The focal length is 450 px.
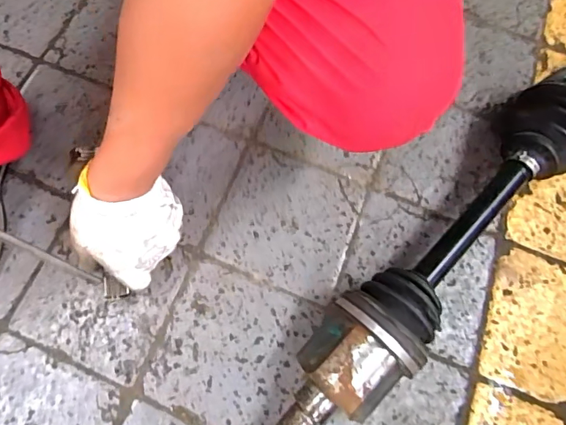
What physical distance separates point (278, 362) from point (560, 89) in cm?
42.6

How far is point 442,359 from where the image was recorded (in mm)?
494

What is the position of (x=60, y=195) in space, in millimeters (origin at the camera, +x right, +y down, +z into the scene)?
(-260, -21, 497)

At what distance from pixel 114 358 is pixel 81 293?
0.252 feet

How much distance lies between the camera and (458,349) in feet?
1.626

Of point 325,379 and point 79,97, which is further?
point 79,97

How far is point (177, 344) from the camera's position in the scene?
0.463 metres

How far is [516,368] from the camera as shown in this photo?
500 mm

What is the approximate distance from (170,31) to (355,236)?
1.098 feet

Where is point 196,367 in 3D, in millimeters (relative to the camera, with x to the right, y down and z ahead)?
(-89, 155, 459)

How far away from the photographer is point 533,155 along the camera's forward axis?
50.7cm

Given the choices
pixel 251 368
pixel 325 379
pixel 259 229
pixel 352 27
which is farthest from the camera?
pixel 259 229

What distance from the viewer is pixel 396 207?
1.780ft

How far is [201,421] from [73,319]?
0.165 meters

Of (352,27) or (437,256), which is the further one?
(437,256)

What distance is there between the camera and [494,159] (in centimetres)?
57.6

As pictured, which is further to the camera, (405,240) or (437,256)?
(405,240)

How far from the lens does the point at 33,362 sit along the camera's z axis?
0.437 metres

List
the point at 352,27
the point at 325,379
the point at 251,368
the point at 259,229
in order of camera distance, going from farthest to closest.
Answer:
the point at 259,229 → the point at 251,368 → the point at 325,379 → the point at 352,27

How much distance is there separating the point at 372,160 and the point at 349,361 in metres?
0.251

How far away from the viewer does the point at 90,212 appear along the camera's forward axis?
1.205ft

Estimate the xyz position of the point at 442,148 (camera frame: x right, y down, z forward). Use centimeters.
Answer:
(19.1, -8.0, 57.3)

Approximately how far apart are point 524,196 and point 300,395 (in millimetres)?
352
